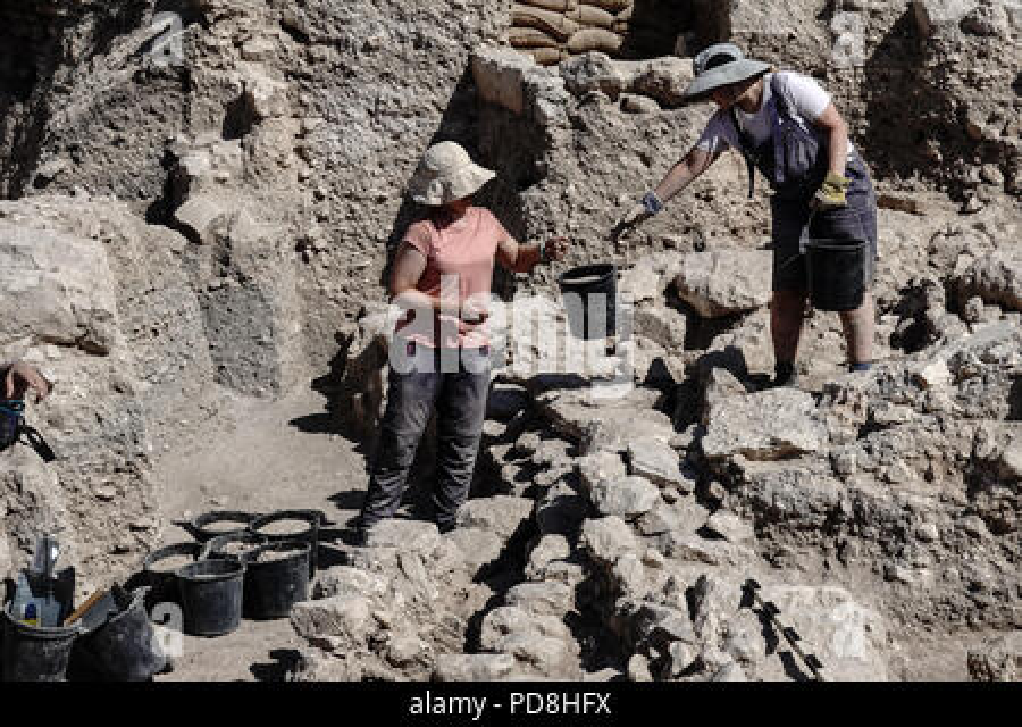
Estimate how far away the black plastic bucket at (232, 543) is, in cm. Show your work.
Endpoints: (203, 544), (264, 545)
Actual size ~ 26.0 cm
Size in the image = sqrt((264 - 203)**2 + (545 - 544)**2) = 61 px
Focal length ~ 1550 px
Depth = focal length * actual size / size in the image = 1550 * 26.0 / 61 = 660.7 cm
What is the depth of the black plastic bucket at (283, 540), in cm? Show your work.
Endpoints: (247, 529), (320, 529)
Actual size ~ 32.0 cm
Size in the image = 320 - 247 = 73 px
Depth = focal length * actual size / size in the image = 1550 * 32.0 / 73 = 679.5 cm
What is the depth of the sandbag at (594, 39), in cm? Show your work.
Endpoints: (567, 40), (623, 40)
Actual size ~ 32.1 cm
Size in the image = 623 - 567 = 56 px
Depth = focal length * actual size / size in the image = 1550 * 32.1 / 56 = 888.5 cm
